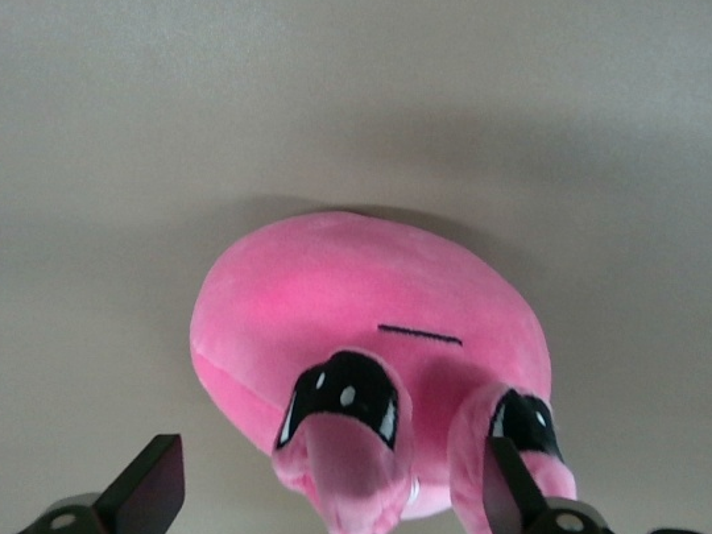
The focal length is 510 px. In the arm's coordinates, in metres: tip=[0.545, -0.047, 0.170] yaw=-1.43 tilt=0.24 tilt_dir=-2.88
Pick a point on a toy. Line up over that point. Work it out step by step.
Toy: pixel (356, 392)
Going straight down, the gripper lands at: (333, 466)
Offset right in the image ≈ 0.008 m
Offset up in the image ≈ 0.025 m
Image right, in the arm's axes = (cos(yaw), sin(yaw)) = (cos(-1.43), sin(-1.43)) = (0.140, -0.990)
Image up, in the arm's axes = (-sin(yaw), cos(yaw)) = (0.990, 0.140)
Move = offset right × image right + offset up × image up = 0.008 × (0.140, -0.990) + 0.025 × (0.990, 0.140) = (0.026, -0.004) m
Goal = tip + move = (0.545, -0.047) + (0.026, -0.004) = (0.571, -0.051) m
Length of the move = √(0.026² + (-0.004)²) = 0.026 m
Already lined up (within 0.02 m)? 0.026 ≥ 0.02, so no
